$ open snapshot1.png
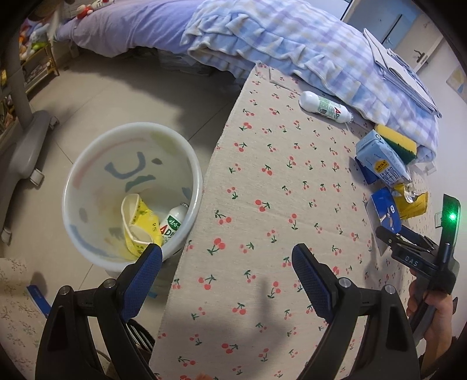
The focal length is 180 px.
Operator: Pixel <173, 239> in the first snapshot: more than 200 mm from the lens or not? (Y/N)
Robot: N
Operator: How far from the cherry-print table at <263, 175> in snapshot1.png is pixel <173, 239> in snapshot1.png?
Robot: approx. 124 mm
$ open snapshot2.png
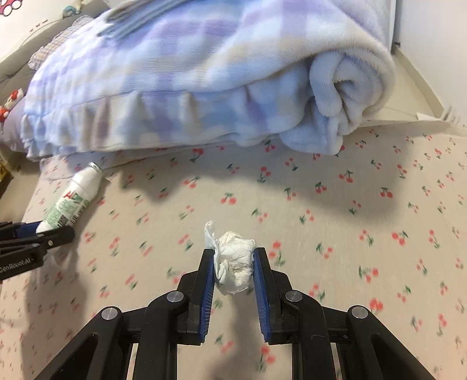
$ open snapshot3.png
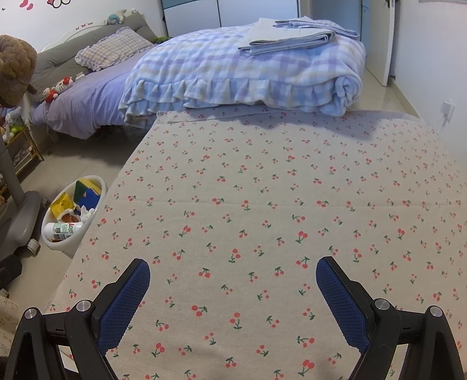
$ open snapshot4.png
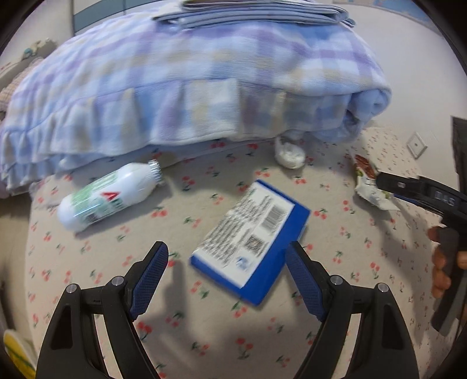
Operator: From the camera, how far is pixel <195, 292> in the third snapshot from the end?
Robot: approx. 77 mm
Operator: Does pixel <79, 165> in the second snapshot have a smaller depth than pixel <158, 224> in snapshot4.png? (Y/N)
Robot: N
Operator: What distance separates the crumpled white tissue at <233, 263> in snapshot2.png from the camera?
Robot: approx. 115 mm
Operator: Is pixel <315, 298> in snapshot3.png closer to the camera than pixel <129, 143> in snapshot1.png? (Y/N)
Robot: Y
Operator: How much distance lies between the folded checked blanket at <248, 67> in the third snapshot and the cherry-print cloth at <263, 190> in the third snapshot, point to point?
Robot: approx. 294 mm
